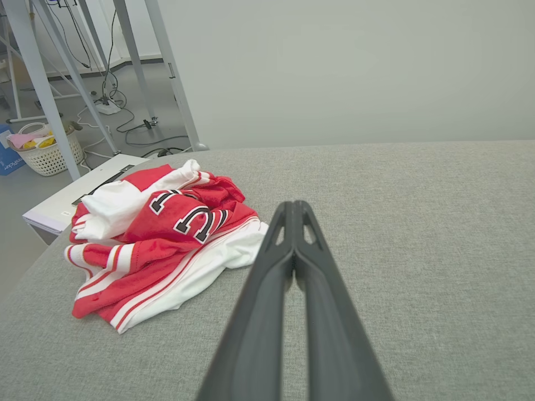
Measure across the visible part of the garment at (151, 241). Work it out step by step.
True size ≈ 17.2 cm
Edges: (85, 271), (242, 201)
Size in pixels = √((242 − 85)² + (271 − 201)²) = 172 px
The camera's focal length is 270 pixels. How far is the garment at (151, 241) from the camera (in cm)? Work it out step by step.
Depth = focal length × true size ÷ size in pixels = 270 × 17.2 ÷ 172 = 27.0 cm
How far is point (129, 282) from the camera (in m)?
0.244
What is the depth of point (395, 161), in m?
0.391
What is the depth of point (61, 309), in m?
0.253
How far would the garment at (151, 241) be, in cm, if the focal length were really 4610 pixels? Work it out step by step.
Depth = focal length × true size ÷ size in pixels = 4610 × 17.2 ÷ 172 = 461.0 cm
